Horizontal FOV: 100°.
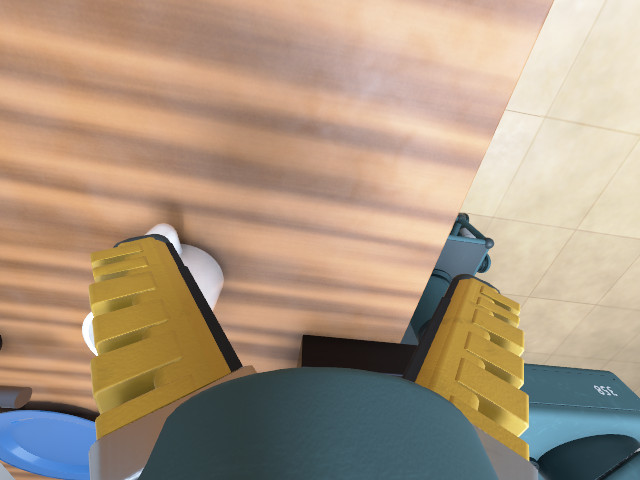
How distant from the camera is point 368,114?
21.1cm

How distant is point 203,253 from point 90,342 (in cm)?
10.5

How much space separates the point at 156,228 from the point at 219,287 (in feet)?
0.28

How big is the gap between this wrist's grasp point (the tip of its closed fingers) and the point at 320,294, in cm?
18.7

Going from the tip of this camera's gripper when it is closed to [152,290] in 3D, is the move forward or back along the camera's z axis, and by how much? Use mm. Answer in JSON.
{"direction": "back", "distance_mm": 41}

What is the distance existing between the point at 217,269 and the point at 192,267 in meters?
0.03

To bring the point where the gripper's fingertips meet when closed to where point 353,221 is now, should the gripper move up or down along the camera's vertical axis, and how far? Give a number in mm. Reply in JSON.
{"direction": "up", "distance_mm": 37}

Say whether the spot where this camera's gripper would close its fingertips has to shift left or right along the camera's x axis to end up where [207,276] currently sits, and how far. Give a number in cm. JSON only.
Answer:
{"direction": "left", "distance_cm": 10.0}

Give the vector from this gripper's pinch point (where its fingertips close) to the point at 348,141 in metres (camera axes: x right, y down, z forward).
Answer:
(0.026, -0.099, 0.104)

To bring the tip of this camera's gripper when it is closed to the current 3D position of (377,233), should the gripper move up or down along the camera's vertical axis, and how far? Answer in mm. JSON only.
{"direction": "up", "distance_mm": 25}

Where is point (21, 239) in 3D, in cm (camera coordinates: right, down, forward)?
(-28.3, 0.0, 25.7)

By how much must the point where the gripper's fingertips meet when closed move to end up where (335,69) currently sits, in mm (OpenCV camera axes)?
(14, -142, 79)

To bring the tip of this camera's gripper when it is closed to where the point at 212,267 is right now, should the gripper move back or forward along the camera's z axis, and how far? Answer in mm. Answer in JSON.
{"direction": "forward", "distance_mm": 143}

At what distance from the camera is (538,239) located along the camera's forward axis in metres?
1.39

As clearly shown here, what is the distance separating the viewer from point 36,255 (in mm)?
266

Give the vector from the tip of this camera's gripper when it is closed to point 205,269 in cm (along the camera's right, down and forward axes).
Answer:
(-10.3, 0.8, 13.2)

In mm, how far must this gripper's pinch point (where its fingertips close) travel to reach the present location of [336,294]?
189

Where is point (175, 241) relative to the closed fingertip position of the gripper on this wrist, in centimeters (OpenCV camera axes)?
(-12.2, -1.8, 11.7)

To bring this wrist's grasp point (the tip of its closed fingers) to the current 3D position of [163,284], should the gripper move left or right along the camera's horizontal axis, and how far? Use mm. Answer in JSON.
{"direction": "left", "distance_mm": 43}

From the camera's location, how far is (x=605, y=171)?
4.004 feet
